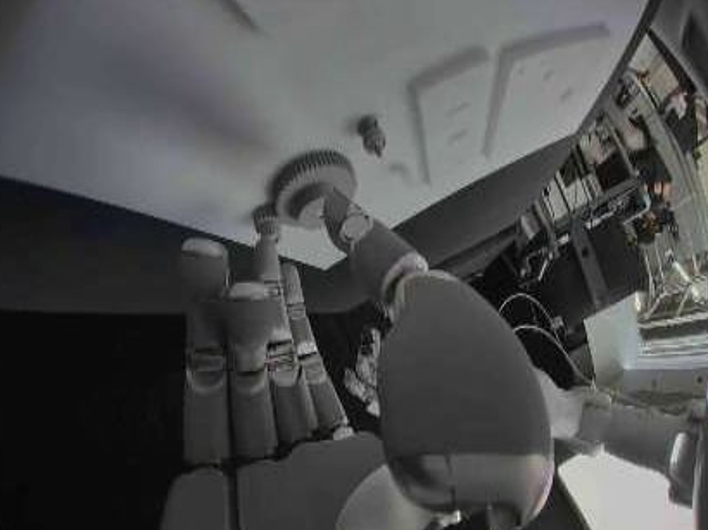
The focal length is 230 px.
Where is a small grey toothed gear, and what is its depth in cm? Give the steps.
Location: (299, 190)
Opposite edges: (280, 217), (344, 156)
Apparent size = √((344 - 280)² + (217 - 156)²) = 88 px
Physical size ≈ 5.5 cm
Depth = focal length × physical size / apparent size = 230 × 5.5 / 88 = 14.4 cm
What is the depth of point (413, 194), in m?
0.231
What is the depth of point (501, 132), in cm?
16.6
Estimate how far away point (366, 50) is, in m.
0.084
